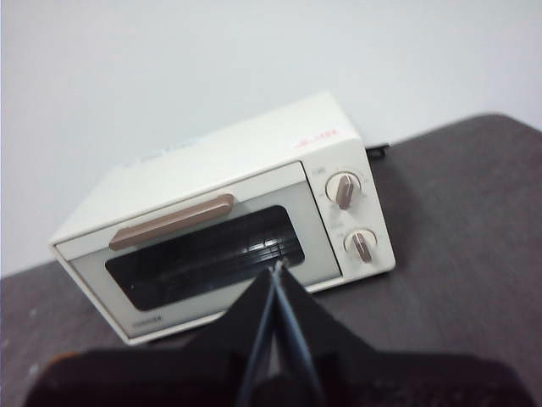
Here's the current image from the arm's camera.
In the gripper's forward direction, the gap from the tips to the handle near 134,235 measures 9 in.
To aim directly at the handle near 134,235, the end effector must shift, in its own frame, down.
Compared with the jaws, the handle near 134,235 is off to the left.
